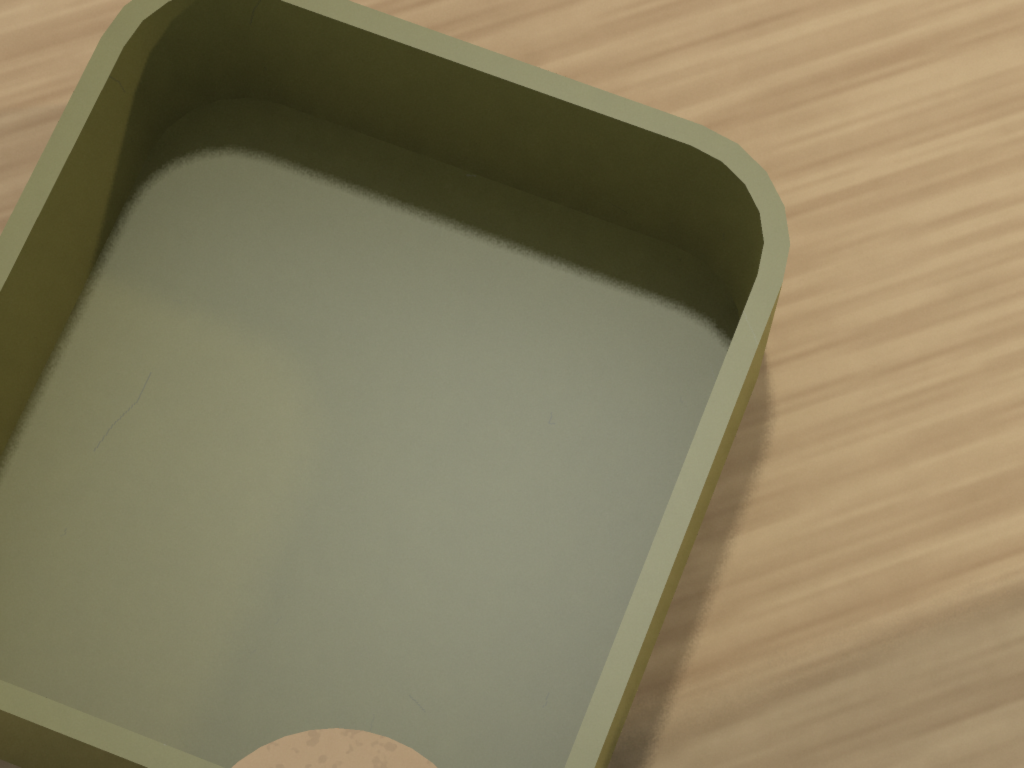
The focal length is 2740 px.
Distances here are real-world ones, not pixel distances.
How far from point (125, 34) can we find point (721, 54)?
144mm

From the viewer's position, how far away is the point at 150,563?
1.935 ft

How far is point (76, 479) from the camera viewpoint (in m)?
0.60

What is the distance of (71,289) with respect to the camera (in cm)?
60.5

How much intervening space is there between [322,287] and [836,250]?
0.383 feet

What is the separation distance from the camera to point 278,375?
606 mm

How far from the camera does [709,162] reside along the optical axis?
57.5 cm

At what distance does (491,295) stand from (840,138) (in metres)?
0.09

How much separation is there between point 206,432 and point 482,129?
0.295ft

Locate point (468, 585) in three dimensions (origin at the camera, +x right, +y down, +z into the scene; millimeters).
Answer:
(-9, 43, 589)

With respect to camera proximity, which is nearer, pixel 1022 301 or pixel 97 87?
pixel 97 87

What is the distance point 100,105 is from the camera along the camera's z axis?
1.897 feet

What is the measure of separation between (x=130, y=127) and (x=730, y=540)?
0.16 meters

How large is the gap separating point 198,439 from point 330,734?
334 millimetres

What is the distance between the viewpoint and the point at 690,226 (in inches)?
23.87

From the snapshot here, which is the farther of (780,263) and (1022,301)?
(1022,301)

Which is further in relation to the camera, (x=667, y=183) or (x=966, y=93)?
(x=966, y=93)

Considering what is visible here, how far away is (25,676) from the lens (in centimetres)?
58.0

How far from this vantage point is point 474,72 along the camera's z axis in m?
0.58

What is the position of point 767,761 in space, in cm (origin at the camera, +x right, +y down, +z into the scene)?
(5.4, 8.0, 57.9)

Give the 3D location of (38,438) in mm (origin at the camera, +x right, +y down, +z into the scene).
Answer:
(-104, 12, 600)
